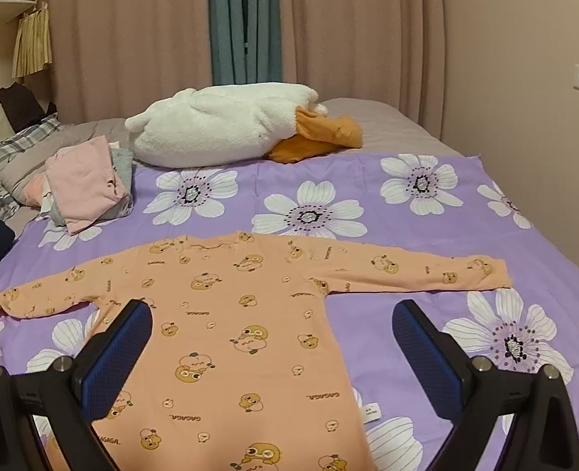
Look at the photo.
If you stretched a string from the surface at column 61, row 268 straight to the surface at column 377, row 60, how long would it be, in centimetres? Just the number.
150.8
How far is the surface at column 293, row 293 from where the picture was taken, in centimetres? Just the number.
39.8
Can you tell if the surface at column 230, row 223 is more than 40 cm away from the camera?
yes
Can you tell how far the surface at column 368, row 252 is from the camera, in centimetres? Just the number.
47.4
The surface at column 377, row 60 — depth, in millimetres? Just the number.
1192
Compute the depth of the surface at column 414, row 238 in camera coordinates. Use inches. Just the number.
20.0
